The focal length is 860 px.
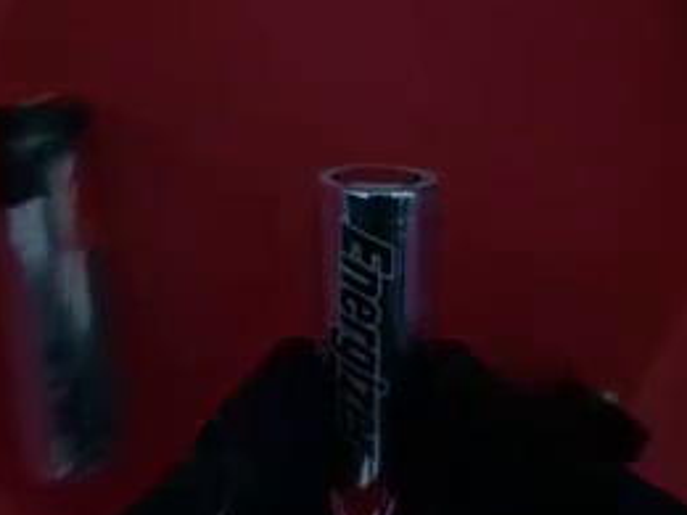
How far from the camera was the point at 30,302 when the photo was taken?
11.5cm

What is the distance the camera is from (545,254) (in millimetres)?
128

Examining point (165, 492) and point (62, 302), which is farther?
point (62, 302)

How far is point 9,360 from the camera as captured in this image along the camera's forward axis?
0.12 metres

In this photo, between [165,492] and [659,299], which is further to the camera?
[659,299]

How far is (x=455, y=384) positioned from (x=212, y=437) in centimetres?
2.7

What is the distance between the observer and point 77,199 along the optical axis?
119 millimetres

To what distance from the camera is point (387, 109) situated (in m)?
0.12

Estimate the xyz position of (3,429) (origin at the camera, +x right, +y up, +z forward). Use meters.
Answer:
(-0.051, -0.026, 0.127)

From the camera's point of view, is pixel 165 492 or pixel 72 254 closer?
pixel 165 492

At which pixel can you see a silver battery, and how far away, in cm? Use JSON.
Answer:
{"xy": [379, 357], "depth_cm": 9.8}

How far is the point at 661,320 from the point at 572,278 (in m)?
0.01

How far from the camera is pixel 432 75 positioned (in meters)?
0.12

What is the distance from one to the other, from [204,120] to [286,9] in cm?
2.0

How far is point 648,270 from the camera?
0.13m

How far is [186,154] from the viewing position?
0.12 meters

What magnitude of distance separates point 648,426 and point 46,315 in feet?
0.29

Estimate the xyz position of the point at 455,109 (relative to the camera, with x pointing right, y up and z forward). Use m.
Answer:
(0.016, 0.022, 0.125)
